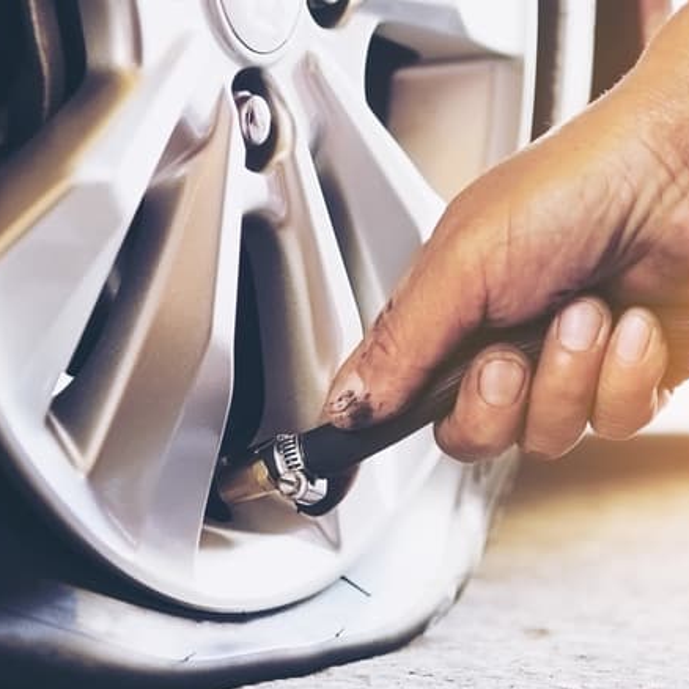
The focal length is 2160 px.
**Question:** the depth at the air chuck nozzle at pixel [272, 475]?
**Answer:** 763 mm

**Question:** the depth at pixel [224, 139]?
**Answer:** 735 mm

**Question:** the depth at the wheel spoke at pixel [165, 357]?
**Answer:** 726 mm

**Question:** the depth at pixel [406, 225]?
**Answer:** 824 mm

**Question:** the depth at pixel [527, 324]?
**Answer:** 753 mm

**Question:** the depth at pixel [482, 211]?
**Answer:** 738 mm

